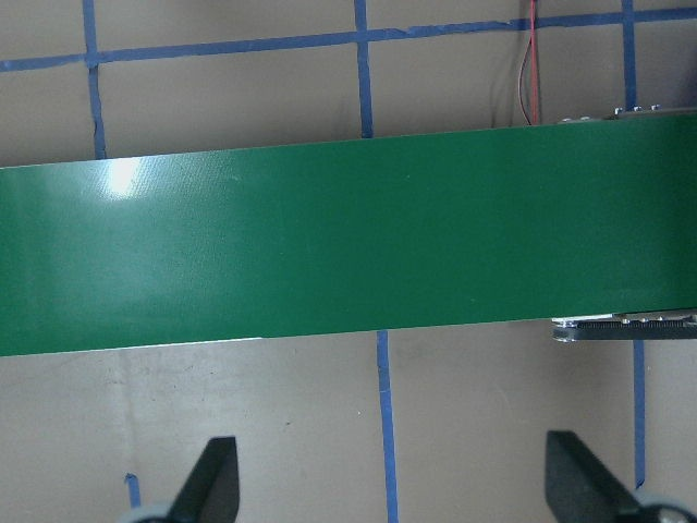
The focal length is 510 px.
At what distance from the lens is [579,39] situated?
445 millimetres

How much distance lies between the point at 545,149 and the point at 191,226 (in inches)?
10.91

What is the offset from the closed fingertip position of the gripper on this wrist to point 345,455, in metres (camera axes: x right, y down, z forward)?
(-0.017, 0.127, 0.321)

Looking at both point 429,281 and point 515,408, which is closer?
point 429,281

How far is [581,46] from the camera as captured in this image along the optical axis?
0.445 meters

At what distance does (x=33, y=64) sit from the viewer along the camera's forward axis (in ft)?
1.477

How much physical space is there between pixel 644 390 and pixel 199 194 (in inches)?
17.15

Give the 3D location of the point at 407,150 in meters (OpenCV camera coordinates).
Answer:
(0.043, -0.084, 0.383)

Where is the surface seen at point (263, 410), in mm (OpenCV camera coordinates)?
(-83, 140, 478)

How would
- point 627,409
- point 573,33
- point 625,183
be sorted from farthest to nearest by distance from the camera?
1. point 627,409
2. point 573,33
3. point 625,183

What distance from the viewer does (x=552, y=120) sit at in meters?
0.452

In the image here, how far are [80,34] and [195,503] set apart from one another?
0.470 m

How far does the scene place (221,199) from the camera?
1.286 feet

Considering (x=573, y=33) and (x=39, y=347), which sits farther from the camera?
(x=573, y=33)

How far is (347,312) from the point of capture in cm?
39.6

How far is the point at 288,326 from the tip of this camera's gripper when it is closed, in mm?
246

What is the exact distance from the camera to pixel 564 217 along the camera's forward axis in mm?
389

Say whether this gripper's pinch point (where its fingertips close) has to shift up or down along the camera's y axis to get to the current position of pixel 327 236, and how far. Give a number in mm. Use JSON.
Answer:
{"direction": "up", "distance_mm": 77}

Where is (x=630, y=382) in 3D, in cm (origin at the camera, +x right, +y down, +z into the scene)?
(26.1, 11.3, 47.3)

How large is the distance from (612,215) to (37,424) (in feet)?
1.780

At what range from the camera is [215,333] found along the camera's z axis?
1.314 ft

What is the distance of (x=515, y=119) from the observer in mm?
451

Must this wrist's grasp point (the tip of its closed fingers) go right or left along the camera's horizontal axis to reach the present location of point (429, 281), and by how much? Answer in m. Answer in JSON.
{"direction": "right", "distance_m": 0.049}

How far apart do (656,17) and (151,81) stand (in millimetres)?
449

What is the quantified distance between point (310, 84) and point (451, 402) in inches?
12.54

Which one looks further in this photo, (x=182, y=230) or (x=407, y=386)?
(x=407, y=386)

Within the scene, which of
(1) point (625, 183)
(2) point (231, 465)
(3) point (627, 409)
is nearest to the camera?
(2) point (231, 465)
